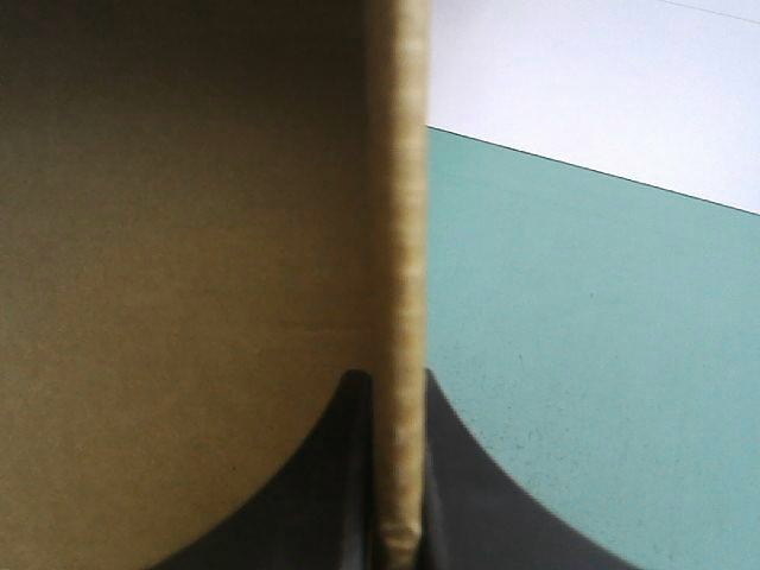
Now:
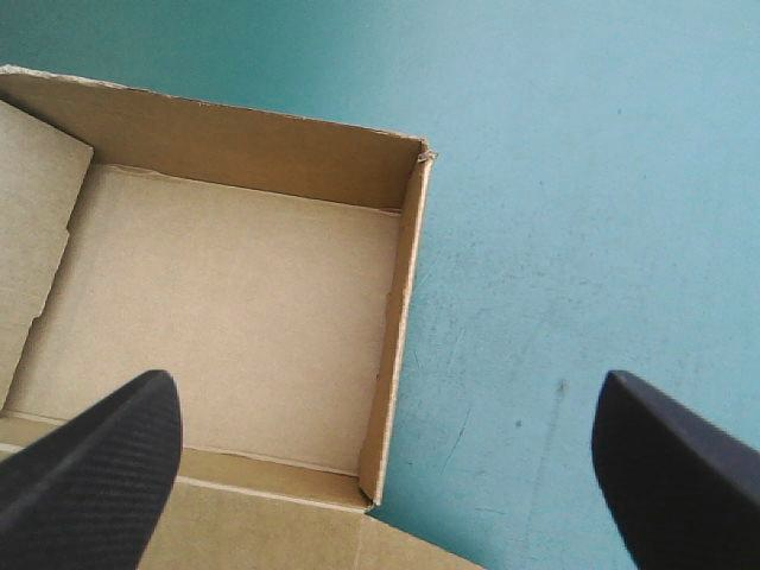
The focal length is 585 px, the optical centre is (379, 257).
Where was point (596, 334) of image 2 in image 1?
[573, 513]
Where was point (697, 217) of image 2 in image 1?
[667, 400]
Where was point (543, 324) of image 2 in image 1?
hidden
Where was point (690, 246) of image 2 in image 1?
[661, 427]
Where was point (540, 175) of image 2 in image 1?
[520, 349]
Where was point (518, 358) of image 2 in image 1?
hidden
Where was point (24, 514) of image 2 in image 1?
on the gripper
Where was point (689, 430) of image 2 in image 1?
on the gripper
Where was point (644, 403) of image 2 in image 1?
on the gripper
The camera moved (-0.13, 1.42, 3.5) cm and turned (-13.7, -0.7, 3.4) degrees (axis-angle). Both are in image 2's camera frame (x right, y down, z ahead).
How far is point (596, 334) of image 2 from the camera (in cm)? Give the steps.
Match in image 1: (573, 513)
Lens distortion: small
Without the rotation = (573, 513) rotated by (13.7, 0.7, -3.4) degrees = (577, 349)
Parallax in x = 577 - 596 = -19 px
Pixels from centre = 577 - 379 = 198 px
Depth = (focal length * move right - pixels from centre * move ahead) / parallax = (585 * (-0.13) - 198 * 3.5) / (-19) = (-76.05 - 693) / (-19) = -769.05 / (-19) = 40.5 cm
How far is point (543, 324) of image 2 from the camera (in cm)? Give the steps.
Match in image 1: hidden, so can't triangulate
Depth by eye: about 39.9 cm
